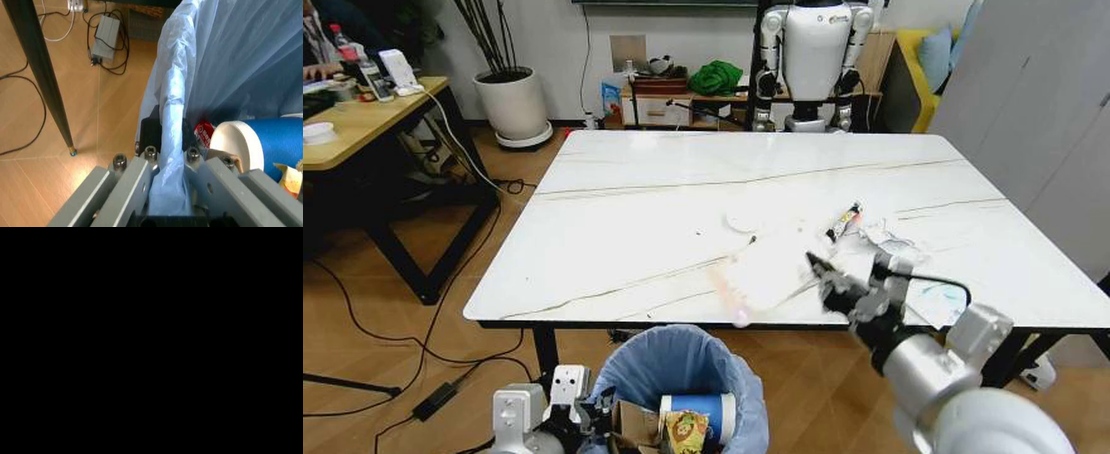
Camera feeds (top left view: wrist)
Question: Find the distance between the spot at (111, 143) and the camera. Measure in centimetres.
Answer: Roughly 80.8 cm.

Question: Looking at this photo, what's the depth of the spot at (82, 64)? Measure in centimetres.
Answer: Approximately 90.5 cm.

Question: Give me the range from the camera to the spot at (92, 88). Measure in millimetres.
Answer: The camera is 873 mm from the spot at (92, 88).

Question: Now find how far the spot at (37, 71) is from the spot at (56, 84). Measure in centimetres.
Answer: Roughly 6.4 cm.

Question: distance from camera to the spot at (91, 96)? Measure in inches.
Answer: I'd say 33.8 in.

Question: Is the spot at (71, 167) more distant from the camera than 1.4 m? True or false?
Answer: false

